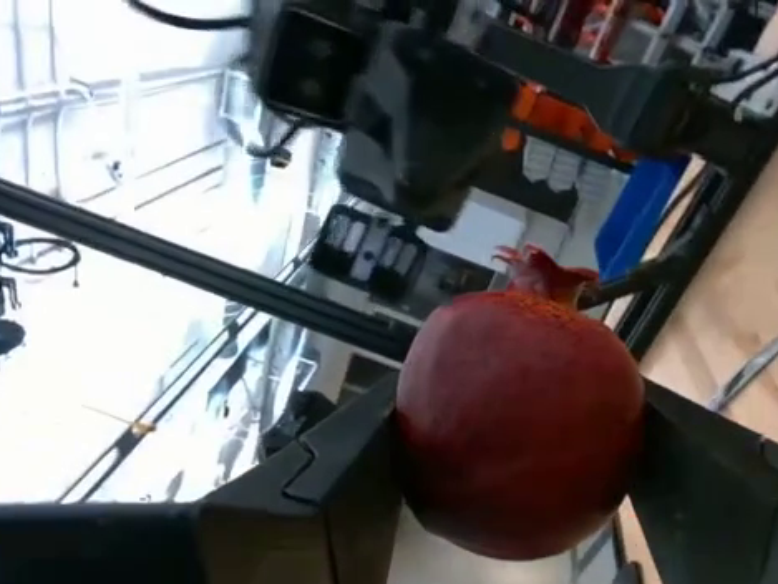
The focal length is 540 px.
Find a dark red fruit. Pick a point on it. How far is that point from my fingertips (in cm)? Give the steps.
Where the fingertips would meet: pixel (506, 393), depth ≈ 10.9 cm
Dark red fruit: pixel (521, 413), depth ≈ 7.8 cm
Forward = object depth − fingertip depth = 7.8 − 10.9 = -3.1 cm
Right of the fingertips ≈ -0.1 cm
Down from the fingertips ≈ -0.2 cm
Distance = √(forward² + right² + down²) = √((-3.1)² + (-0.1)² + (-0.2)²) = 3.1 cm
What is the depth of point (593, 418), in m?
0.079
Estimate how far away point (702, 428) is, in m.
0.077
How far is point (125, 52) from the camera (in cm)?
294.4
